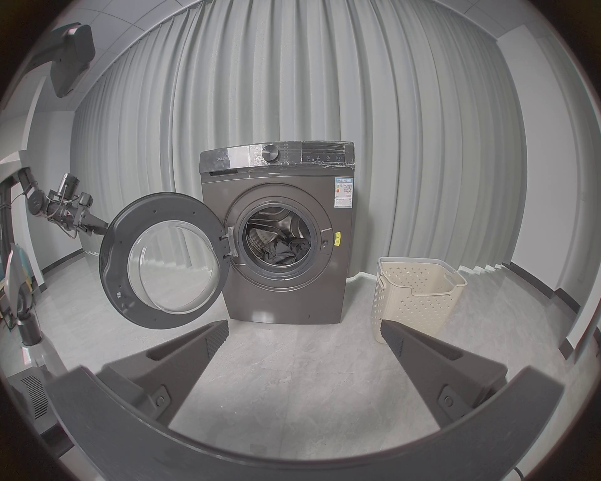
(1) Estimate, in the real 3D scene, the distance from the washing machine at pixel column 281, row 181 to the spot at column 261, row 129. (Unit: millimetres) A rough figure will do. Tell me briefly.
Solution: approx 662 mm
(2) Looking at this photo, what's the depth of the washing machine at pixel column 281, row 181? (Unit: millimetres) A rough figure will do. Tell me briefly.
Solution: Maybe 559 mm.
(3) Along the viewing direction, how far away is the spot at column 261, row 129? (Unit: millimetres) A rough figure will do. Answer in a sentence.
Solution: I'd say 929 mm.
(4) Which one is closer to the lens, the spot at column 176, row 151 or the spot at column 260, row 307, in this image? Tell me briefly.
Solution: Should be the spot at column 260, row 307.
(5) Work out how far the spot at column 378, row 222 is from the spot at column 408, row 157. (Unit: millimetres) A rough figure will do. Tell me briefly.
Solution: approx 501 mm
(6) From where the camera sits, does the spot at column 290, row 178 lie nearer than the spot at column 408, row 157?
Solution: yes
